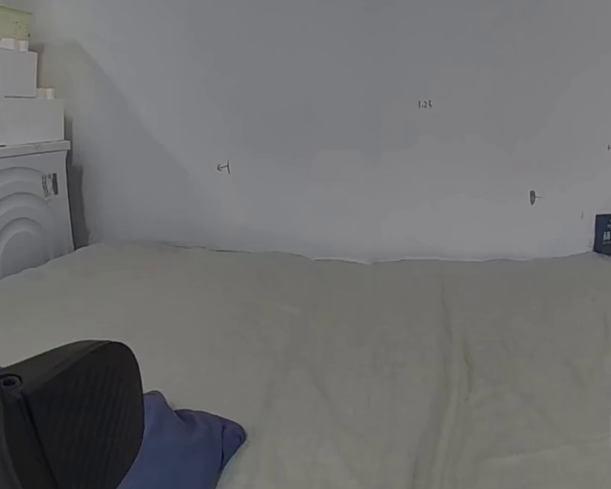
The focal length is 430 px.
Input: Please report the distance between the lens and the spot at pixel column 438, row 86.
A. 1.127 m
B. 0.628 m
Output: A. 1.127 m
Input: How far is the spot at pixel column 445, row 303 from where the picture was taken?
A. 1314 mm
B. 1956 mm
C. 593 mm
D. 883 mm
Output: D. 883 mm
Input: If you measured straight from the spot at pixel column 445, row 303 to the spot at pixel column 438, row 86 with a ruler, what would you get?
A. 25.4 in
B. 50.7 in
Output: A. 25.4 in
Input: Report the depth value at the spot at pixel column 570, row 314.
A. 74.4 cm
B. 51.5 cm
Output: A. 74.4 cm
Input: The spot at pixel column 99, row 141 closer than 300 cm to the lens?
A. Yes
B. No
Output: A. Yes
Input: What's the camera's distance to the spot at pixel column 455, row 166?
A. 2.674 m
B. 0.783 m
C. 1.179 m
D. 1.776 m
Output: C. 1.179 m
